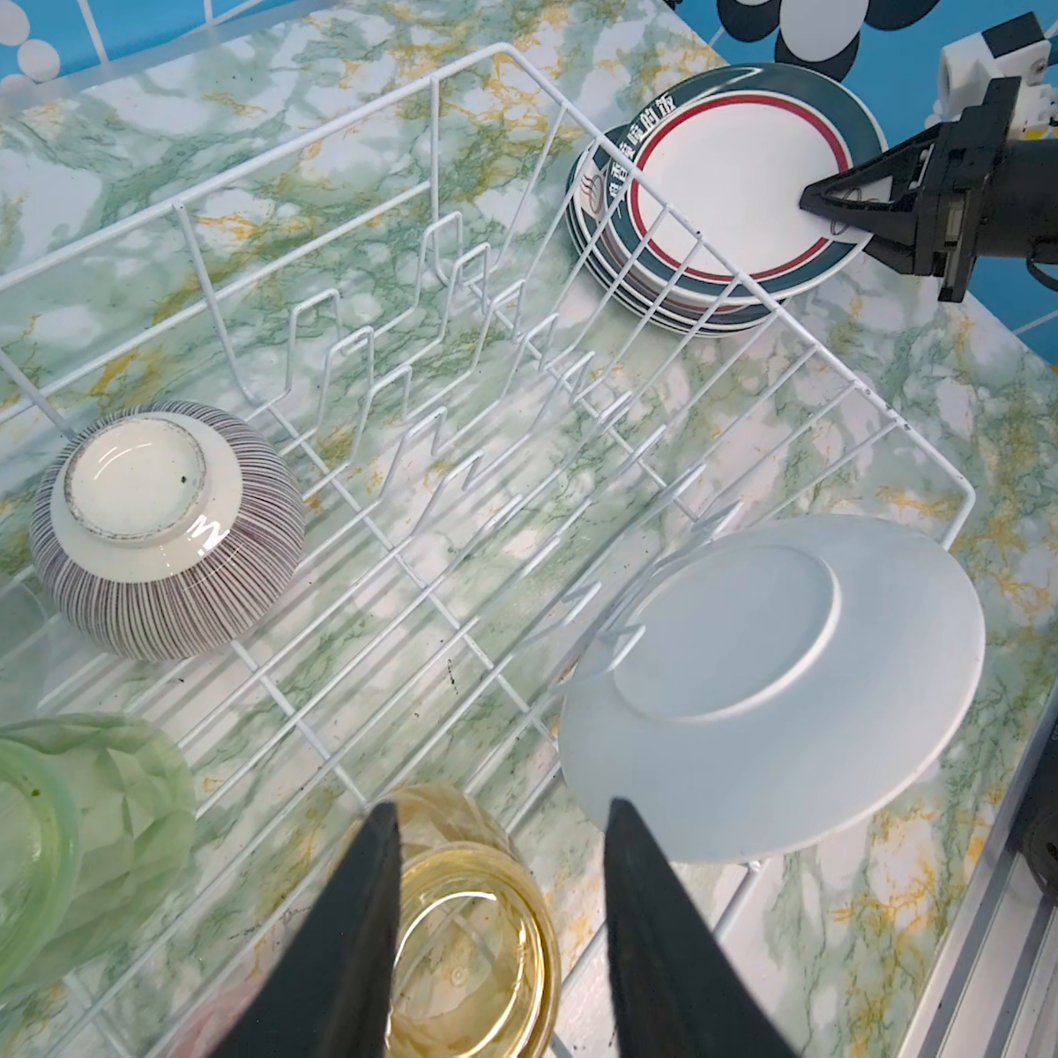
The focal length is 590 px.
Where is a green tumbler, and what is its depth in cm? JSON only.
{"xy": [1, 857], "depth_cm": 15.8}
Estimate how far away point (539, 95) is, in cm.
48.7
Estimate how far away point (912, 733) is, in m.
0.180
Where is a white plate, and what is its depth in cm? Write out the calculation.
Pixel: (789, 692)
Edges: (567, 782), (975, 594)
Span in the image = √((975 − 567)² + (782 − 594)²) = 449 px
Physical span ≈ 16.3 cm
Distance from the camera = focal length × physical span / span in the image = 590 × 16.3 / 449 = 21.4 cm
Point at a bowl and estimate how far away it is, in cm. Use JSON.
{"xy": [166, 538], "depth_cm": 22.9}
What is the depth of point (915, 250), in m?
0.352
